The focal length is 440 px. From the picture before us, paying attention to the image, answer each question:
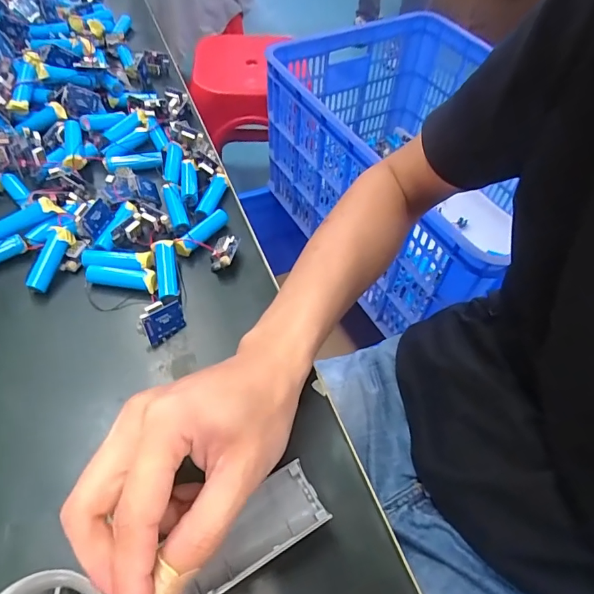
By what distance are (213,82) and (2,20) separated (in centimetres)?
57.0

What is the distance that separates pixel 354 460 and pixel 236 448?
0.333 ft

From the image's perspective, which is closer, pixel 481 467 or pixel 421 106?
pixel 481 467

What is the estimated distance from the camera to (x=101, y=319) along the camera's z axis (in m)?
0.319

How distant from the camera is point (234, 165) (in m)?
1.484

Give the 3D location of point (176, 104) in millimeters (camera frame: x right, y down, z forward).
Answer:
(-121, -193, 440)

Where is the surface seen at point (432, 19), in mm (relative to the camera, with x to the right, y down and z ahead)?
(272, -557, 877)

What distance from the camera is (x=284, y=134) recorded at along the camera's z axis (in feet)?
2.719

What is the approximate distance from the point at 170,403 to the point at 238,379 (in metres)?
0.038

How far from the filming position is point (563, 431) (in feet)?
1.039

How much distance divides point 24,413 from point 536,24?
1.261 ft

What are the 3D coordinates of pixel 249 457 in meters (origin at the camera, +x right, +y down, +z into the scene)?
(-0.022, 0.074, 0.202)

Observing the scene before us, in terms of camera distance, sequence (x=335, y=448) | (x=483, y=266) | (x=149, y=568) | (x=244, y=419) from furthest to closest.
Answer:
(x=483, y=266) > (x=335, y=448) > (x=244, y=419) > (x=149, y=568)

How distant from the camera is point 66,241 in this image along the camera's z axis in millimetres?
331

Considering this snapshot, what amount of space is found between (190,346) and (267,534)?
13.8 cm

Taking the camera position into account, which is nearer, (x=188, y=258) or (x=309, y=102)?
(x=188, y=258)

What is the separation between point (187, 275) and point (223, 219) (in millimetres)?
57

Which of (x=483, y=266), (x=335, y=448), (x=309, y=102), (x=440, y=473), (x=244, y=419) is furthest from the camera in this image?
(x=309, y=102)

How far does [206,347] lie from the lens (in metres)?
0.313

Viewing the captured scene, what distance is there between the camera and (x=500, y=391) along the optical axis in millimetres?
385

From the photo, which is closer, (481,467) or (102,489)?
(102,489)

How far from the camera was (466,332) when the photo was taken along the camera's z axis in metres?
0.431

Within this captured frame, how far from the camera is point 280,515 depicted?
230 millimetres
